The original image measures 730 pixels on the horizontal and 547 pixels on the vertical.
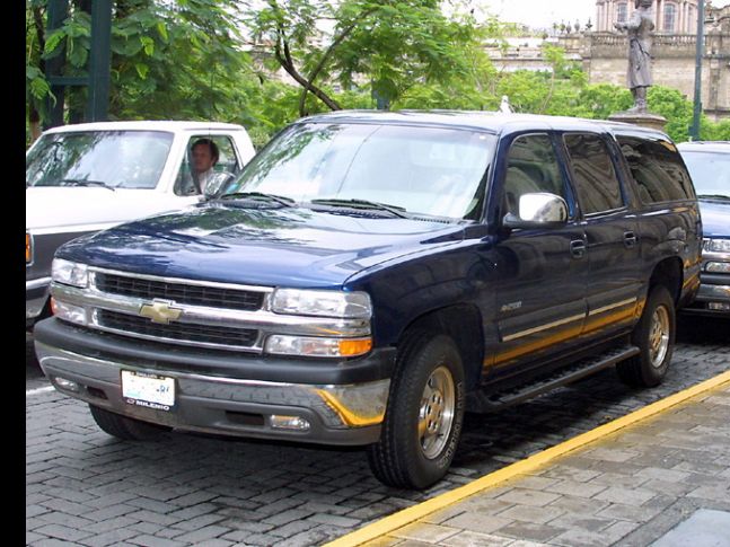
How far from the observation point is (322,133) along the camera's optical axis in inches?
280

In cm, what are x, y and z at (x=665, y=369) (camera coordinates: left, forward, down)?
(-227, 890, 72)

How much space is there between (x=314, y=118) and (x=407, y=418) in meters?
2.51

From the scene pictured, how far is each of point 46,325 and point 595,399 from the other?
4.05m

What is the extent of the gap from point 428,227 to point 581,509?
1.65 metres

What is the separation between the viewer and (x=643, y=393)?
28.4ft

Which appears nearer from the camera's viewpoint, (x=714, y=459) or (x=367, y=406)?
(x=367, y=406)

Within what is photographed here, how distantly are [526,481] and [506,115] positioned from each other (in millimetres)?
2516

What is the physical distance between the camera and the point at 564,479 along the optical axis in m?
5.91

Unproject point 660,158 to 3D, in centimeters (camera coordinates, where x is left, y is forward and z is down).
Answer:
(-226, 900, -88)

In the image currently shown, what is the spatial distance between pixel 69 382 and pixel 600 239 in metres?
3.45

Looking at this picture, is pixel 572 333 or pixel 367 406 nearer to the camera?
pixel 367 406

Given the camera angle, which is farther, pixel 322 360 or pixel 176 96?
pixel 176 96

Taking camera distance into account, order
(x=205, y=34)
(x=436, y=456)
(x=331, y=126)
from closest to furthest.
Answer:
1. (x=436, y=456)
2. (x=331, y=126)
3. (x=205, y=34)

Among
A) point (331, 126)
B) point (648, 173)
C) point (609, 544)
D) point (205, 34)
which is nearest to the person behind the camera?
point (609, 544)

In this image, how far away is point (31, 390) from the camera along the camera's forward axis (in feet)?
26.9

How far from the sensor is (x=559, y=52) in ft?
199

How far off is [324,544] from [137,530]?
83 centimetres

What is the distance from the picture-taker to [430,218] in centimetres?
631

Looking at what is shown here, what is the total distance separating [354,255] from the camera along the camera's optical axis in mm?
5506

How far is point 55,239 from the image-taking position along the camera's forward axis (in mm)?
8754

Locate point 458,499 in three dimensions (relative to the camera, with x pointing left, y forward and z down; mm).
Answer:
(-437, 5527, 1054)

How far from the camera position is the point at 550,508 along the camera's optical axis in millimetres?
5409
